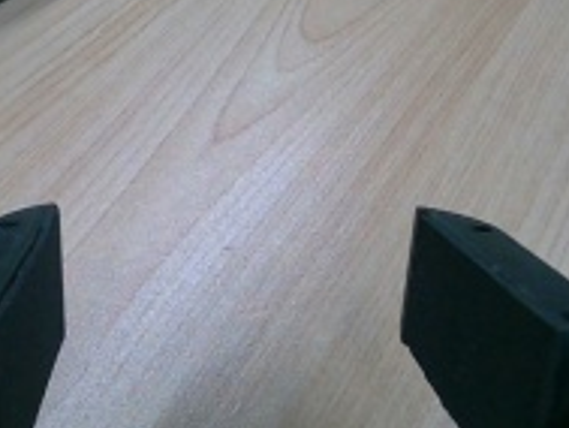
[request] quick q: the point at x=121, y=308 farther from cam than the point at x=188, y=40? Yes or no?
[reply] no
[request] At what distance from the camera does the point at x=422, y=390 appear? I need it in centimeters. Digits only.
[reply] 13.0
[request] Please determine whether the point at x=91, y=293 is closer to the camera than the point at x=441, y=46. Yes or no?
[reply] yes
